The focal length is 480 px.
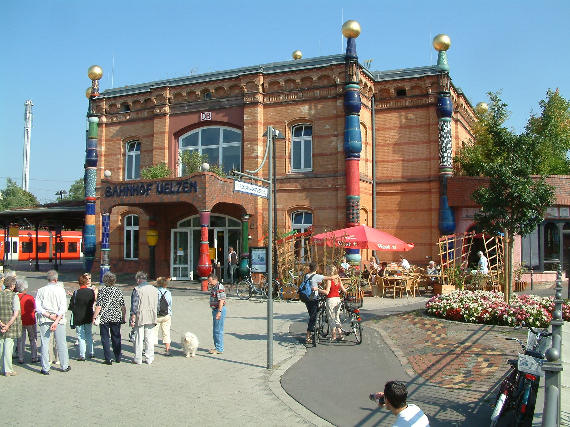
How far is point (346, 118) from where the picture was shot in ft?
64.7

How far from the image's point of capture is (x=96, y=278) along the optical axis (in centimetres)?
2298

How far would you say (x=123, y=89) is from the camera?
2486 cm

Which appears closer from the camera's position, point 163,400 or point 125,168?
point 163,400

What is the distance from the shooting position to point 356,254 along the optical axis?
1914cm

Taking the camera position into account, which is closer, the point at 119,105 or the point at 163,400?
the point at 163,400

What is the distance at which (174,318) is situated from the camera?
1243 cm

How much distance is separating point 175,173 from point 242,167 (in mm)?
3548

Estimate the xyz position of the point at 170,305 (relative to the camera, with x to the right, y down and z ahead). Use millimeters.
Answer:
(-2122, 1708, 9000)

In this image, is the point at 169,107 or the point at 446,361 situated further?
the point at 169,107

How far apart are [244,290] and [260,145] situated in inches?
285

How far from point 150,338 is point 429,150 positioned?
1593cm

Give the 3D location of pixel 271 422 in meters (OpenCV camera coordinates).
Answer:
(-0.15, 2.36, 5.46)

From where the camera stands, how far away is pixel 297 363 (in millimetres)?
8148

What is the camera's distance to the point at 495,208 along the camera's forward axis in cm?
1066

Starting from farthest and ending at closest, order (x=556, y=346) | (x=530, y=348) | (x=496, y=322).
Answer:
(x=496, y=322), (x=530, y=348), (x=556, y=346)

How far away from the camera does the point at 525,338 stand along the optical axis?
827 cm

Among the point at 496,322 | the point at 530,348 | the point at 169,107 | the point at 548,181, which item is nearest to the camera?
the point at 530,348

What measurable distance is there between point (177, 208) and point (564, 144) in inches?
777

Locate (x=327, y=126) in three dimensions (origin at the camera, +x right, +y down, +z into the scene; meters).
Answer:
(1.79, -3.66, 20.41)

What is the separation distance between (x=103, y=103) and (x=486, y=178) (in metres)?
18.7

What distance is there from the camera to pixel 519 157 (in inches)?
430

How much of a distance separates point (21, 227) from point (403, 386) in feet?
160
